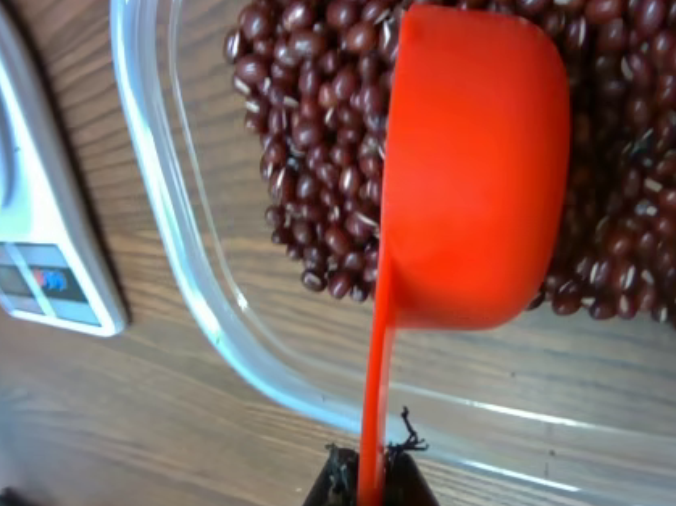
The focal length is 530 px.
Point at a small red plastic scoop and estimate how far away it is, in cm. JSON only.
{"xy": [479, 111], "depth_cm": 9.1}
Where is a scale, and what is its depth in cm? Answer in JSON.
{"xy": [31, 247], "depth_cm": 31.2}
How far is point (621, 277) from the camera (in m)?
0.12
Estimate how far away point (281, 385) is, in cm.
25.6
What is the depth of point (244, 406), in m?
0.28
